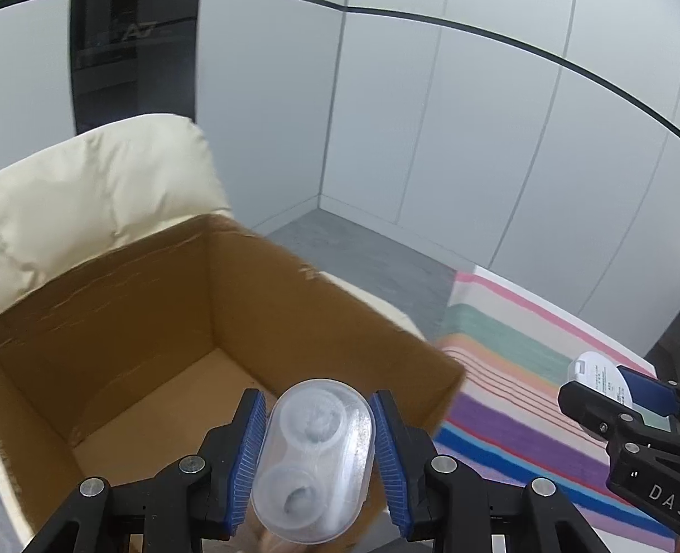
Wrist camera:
Estimate the real-world distance between the spot at pixel (56, 466) and the spot at pixel (466, 347).
A: 53.4 centimeters
B: 245.5 centimeters
C: 114.6 centimeters
A
State how much farther from the camera the spot at pixel (466, 347) is than the spot at pixel (391, 330).
A: 46.7 centimeters
B: 11.2 centimeters
C: 22.9 centimeters
C
how far away is the spot at pixel (56, 466) from the camera in this shot
A: 18.4 centimeters
B: 30.3 centimeters
C: 81.9 centimeters
D: 49.8 centimeters
A
The spot at pixel (481, 145) is how far from the camera?
A: 12.5 centimeters
B: 118.3 centimeters
C: 26.4 centimeters
D: 55.9 centimeters
B
what is distance between the spot at pixel (523, 136) and the spot at pixel (216, 247)
A: 119.8 centimeters
B: 214.8 centimeters
A
